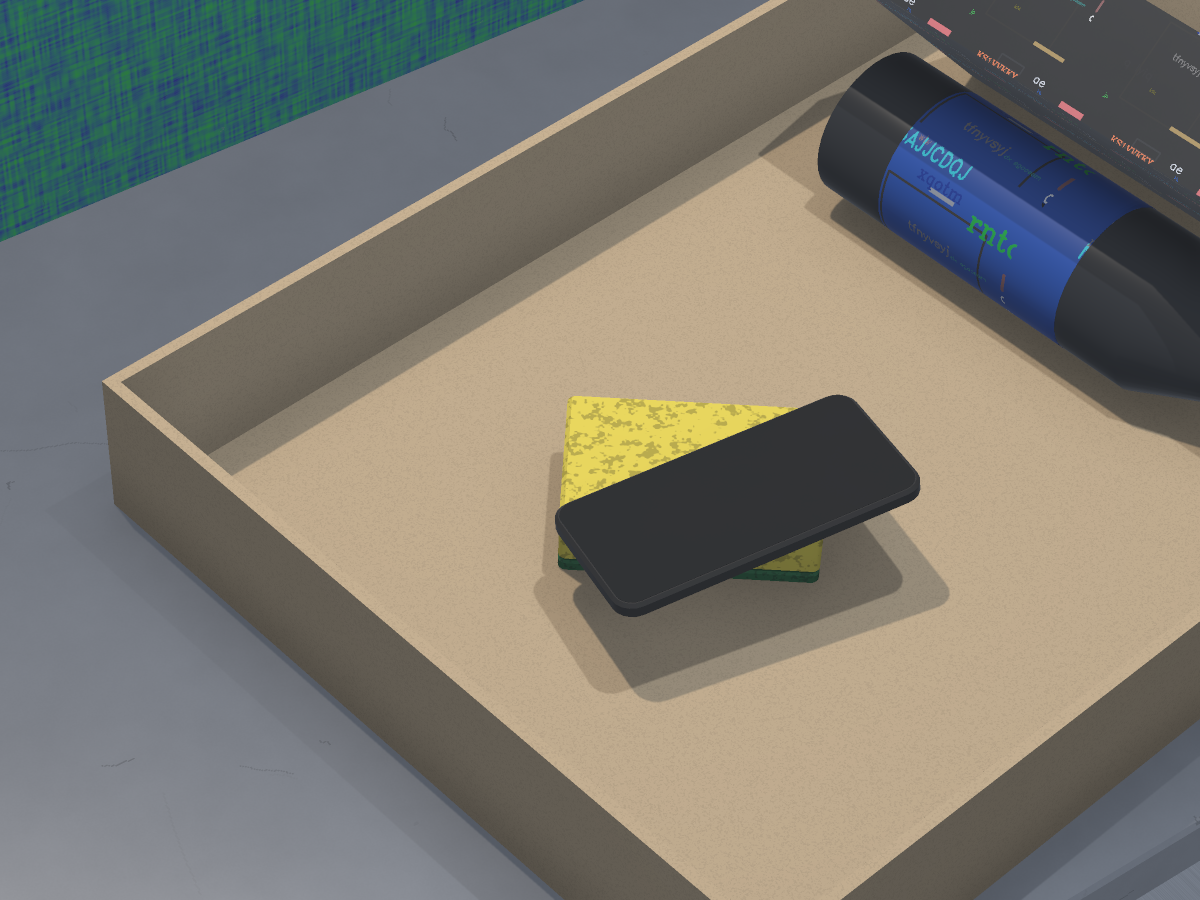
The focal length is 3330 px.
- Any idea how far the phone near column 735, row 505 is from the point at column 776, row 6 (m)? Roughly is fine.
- approximately 0.3m
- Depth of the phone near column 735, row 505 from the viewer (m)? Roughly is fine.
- approximately 1.4m
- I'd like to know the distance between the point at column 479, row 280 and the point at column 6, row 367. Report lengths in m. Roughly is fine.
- approximately 0.2m
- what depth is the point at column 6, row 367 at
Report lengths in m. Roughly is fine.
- approximately 1.5m
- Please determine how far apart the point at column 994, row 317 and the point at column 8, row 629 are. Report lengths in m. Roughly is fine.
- approximately 0.5m
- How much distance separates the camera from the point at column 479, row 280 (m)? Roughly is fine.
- approximately 1.6m
